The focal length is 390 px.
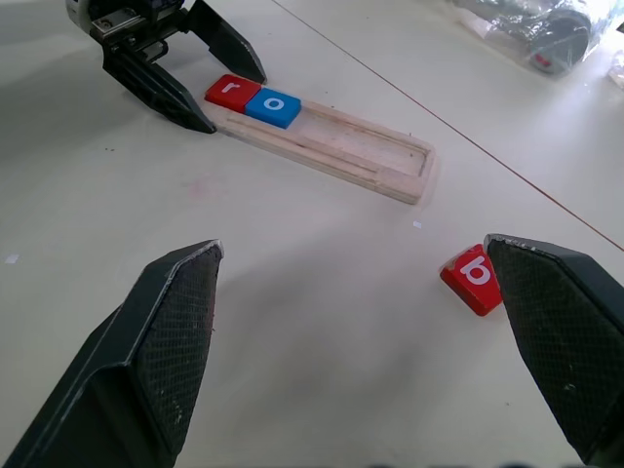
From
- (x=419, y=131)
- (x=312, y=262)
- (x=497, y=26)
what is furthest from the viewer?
(x=497, y=26)

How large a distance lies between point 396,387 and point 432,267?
74 mm

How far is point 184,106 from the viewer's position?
242 millimetres

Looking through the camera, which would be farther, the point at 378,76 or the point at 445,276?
the point at 378,76

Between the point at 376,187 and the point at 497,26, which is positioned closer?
the point at 376,187

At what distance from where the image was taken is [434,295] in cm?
19.9

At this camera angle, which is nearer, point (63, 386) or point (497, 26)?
point (63, 386)

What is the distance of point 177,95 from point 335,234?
13.2 centimetres

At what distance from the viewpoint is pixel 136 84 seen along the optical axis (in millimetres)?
243

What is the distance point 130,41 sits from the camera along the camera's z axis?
23.9 centimetres

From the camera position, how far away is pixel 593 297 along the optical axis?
0.065m

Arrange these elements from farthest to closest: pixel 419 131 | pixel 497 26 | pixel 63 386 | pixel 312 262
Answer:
pixel 497 26
pixel 419 131
pixel 312 262
pixel 63 386

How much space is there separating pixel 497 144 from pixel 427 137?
57 millimetres

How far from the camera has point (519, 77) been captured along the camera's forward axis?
1.261 ft

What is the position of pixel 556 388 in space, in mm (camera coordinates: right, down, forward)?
(48, 30, 74)

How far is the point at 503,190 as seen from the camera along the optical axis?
26.2cm

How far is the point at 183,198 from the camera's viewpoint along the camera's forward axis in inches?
8.50

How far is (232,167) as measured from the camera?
23.8 centimetres

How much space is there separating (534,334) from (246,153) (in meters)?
0.203

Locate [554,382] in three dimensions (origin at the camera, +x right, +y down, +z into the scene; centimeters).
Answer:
(4.8, 2.9, 7.4)

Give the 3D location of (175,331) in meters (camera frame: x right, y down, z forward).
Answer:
(-0.024, 0.018, 0.070)

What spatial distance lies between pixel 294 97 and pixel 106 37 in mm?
131

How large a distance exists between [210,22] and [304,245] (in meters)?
0.191
